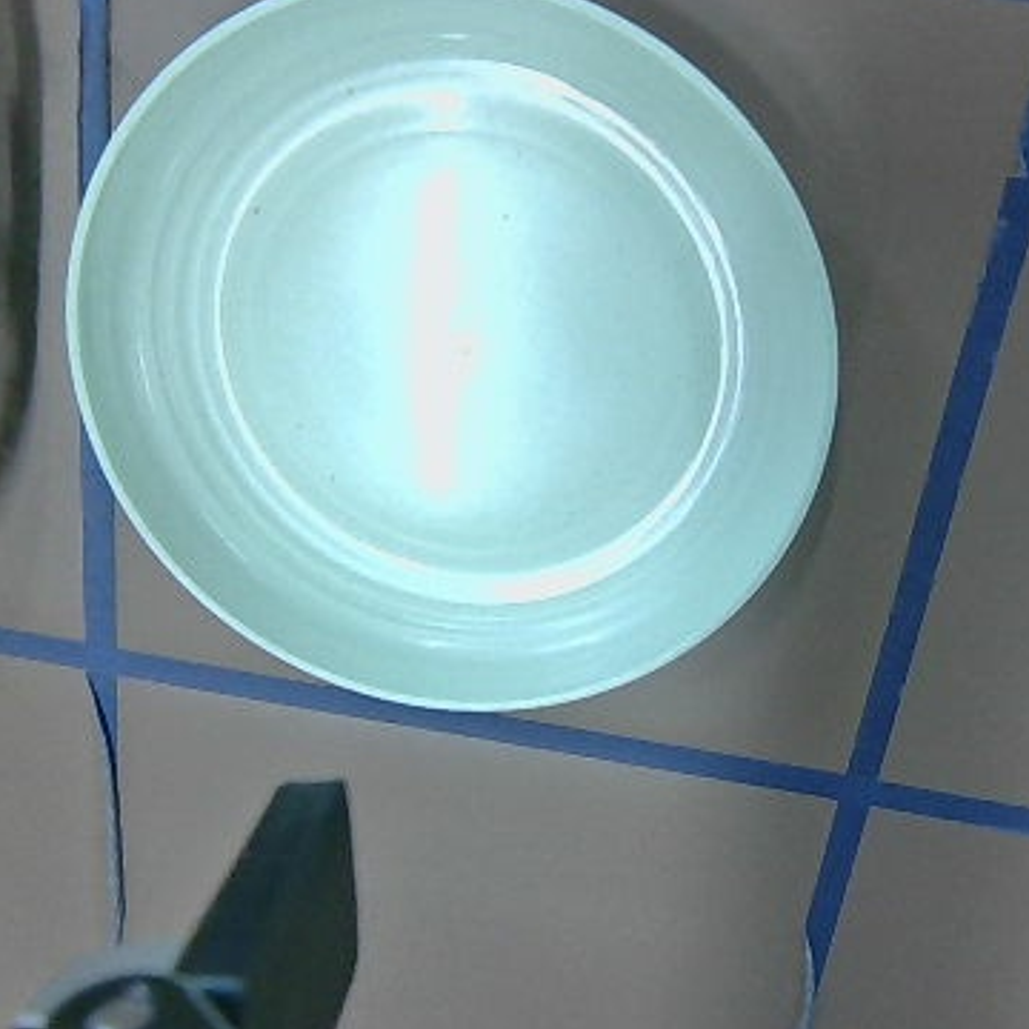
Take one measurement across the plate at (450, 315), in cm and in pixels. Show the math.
Real size: about 19.5 cm
Opposite edges: (70, 337), (833, 337)
Size in pixels = 833 - 70 = 763 px
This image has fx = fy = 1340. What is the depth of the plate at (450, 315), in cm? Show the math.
Distance from the camera = focal length * real size / size in pixels = 1340 * 19.5 / 763 = 34.2 cm
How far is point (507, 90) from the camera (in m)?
0.328
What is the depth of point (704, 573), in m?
0.367
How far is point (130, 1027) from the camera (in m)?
0.096
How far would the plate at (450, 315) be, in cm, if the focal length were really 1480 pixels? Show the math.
Distance from the camera = focal length * real size / size in pixels = 1480 * 19.5 / 763 = 37.8 cm
